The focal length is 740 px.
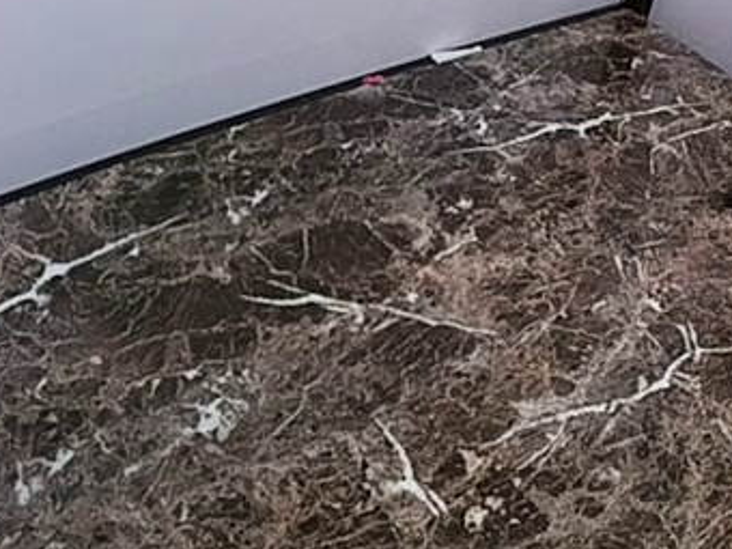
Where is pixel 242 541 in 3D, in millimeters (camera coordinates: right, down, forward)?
(-61, 141, 369)

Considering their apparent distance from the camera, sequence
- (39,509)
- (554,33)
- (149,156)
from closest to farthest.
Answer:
(39,509) → (149,156) → (554,33)

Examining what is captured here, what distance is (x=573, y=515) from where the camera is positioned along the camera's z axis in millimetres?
402

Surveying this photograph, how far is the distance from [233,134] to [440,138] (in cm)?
17.5

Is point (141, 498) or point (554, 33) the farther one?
point (554, 33)

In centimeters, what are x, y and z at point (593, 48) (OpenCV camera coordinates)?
(25.7, -24.2, 76.9)

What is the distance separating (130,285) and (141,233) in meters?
0.049

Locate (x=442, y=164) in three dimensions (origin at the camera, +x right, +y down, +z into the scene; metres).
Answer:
(0.063, -0.088, 0.600)

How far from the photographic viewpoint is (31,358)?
1.394 ft

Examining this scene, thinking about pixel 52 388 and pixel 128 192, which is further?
pixel 128 192

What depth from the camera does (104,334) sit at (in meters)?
0.446

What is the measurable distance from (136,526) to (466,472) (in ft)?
0.606

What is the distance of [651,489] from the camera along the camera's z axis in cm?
41.8

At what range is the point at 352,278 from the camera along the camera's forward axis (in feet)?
1.655

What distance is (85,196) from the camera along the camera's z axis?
1.730 feet

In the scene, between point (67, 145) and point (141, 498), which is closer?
point (141, 498)

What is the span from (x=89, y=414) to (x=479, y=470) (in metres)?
0.228

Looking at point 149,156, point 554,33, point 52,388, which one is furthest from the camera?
point 554,33

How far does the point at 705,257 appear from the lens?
1.841ft

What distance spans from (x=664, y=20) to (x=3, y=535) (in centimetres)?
94.9

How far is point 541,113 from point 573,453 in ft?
1.150

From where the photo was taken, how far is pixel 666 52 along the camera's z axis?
793 mm

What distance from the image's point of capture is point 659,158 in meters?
0.645
